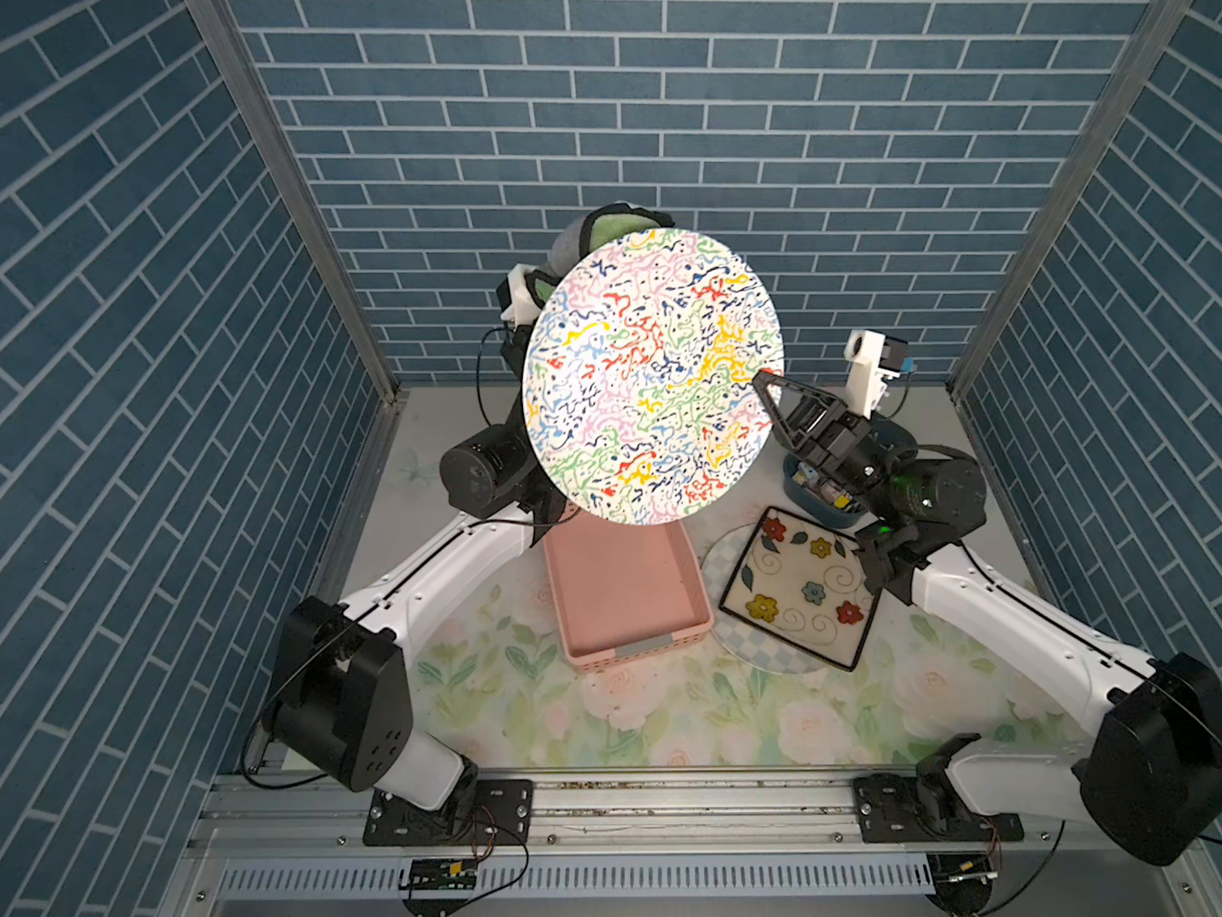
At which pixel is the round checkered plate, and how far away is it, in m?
(766, 649), 0.885 m
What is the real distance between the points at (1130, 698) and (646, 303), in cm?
45.7
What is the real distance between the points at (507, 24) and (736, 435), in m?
0.628
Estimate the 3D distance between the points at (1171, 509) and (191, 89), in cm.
134.4
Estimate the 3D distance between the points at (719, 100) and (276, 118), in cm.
63.3
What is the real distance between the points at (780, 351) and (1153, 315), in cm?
59.6
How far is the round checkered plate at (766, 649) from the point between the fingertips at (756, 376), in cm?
49.1
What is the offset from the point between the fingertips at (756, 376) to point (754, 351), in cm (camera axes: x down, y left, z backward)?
-2.2, 0.4, 1.2
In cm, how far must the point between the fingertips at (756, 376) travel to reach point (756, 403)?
2.6
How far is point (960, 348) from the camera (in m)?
1.213
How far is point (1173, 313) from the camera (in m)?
0.762
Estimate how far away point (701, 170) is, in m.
0.925
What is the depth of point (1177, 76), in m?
0.758
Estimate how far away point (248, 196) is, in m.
0.842
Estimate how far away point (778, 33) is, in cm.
78.6
